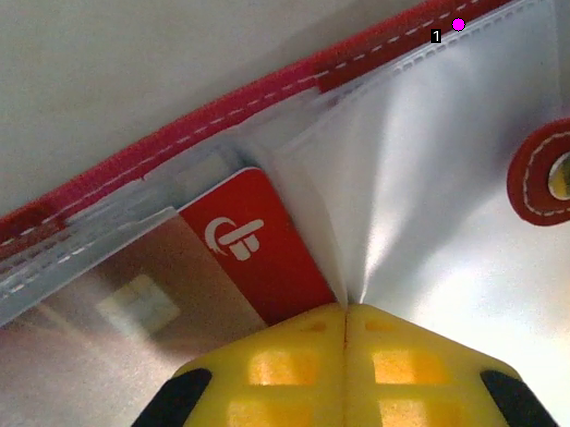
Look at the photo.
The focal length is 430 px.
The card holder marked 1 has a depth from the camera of 73 millimeters.
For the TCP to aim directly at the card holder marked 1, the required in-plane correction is 19 millimeters right and 62 millimeters up.
